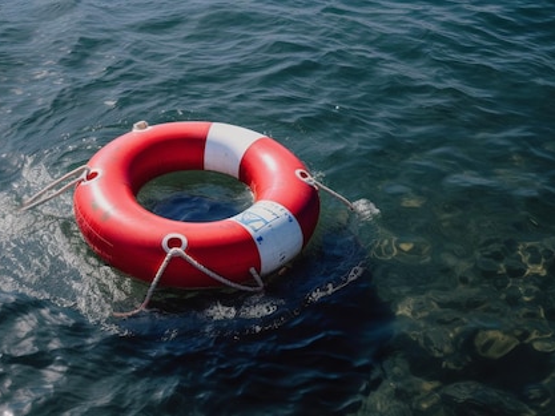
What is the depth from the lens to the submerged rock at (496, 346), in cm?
400.0
